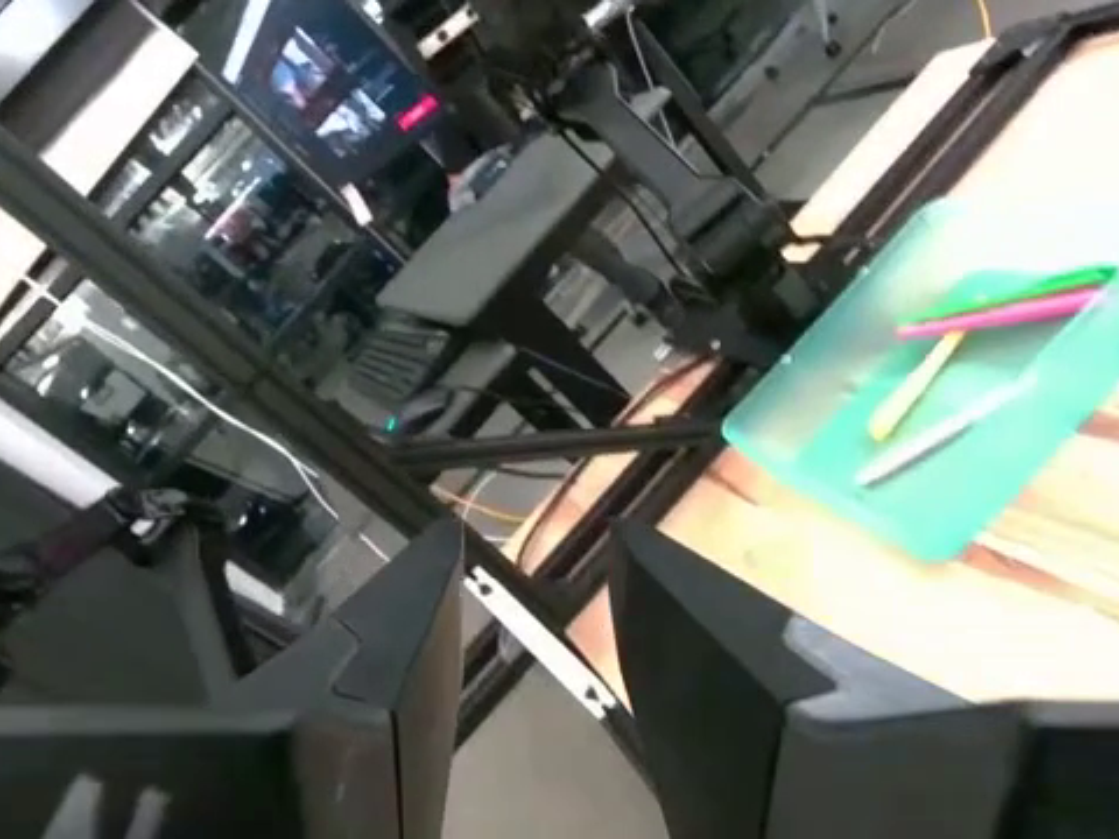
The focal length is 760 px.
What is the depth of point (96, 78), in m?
3.02
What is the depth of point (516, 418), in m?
1.12
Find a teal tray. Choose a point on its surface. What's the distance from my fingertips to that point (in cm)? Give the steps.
Where the fingertips would meet: pixel (549, 548), depth: about 10.9 cm
Teal tray: pixel (798, 422), depth: about 60.7 cm
Forward = object depth - fingertip depth = 60.7 - 10.9 = 49.8 cm
Right of the fingertips: about 24.9 cm
Down from the fingertips: about -1.6 cm
Total distance = sqrt(forward^2 + right^2 + down^2) = sqrt(49.8^2 + 24.9^2 + (-1.6)^2) = 55.7 cm
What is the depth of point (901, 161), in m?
0.75
